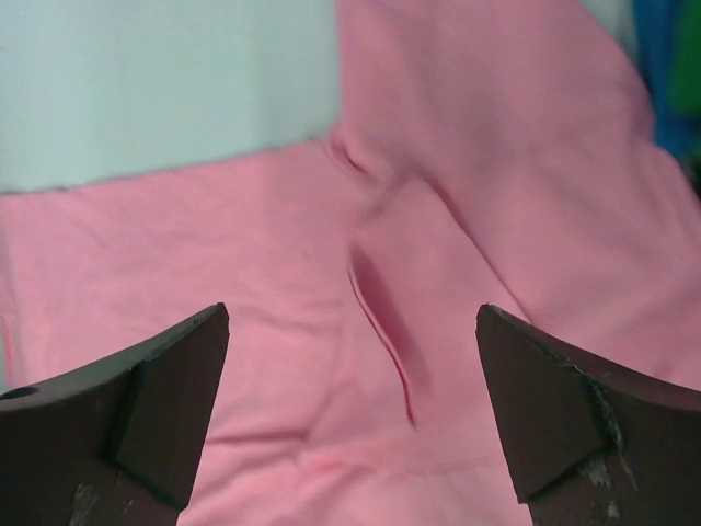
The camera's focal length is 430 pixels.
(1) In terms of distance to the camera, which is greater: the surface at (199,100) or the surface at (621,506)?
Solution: The surface at (199,100)
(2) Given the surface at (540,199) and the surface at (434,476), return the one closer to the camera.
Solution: The surface at (540,199)
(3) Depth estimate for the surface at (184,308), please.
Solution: 0.353 meters
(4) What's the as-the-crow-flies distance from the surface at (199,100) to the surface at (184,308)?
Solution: 0.165 meters
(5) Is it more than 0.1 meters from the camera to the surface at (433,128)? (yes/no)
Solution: Yes
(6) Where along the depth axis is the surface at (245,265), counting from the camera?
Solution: 0.325 meters
